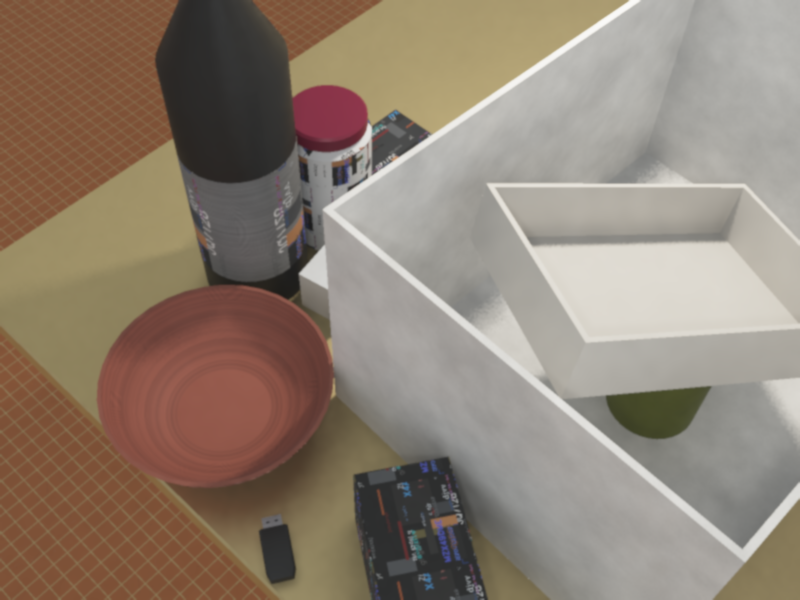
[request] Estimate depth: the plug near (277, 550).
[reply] approximately 65.3 centimeters
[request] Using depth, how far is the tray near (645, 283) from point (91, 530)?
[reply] approximately 113.0 centimeters
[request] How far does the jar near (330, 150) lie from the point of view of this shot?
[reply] approximately 71.9 centimeters
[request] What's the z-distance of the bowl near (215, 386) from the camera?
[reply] approximately 73.5 centimeters
